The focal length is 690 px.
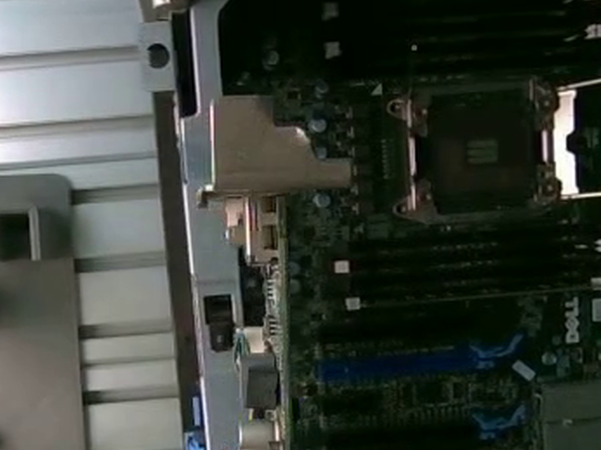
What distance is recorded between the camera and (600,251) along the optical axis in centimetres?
39.8

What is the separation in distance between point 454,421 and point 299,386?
93 millimetres

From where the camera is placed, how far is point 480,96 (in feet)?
1.328

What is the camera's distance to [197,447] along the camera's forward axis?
26.0 centimetres

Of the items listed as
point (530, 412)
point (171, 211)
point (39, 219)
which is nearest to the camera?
point (39, 219)

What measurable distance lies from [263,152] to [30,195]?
0.955 ft

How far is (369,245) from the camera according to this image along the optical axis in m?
0.393

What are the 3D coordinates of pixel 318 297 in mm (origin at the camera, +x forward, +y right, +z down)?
(389, 10, 42)

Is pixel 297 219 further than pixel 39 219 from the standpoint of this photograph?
Yes

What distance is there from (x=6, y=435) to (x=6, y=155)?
0.541 ft

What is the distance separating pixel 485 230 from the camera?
15.85 inches

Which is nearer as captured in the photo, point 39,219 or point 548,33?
point 39,219

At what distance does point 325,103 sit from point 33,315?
20.6 centimetres

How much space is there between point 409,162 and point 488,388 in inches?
5.45

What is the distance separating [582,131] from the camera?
16.31 inches

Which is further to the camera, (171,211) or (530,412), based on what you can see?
(530,412)

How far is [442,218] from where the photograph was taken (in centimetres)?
39.9

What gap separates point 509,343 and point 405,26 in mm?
185

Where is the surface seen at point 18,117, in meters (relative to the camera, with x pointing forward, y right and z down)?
(0.389, -0.163, -0.063)

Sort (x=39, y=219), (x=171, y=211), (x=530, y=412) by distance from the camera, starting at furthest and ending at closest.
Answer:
(x=530, y=412) > (x=171, y=211) > (x=39, y=219)

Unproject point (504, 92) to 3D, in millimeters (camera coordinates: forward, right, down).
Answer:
(406, 112, -72)

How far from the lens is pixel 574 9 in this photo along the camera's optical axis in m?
0.409

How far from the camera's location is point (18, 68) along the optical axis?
15.32 inches
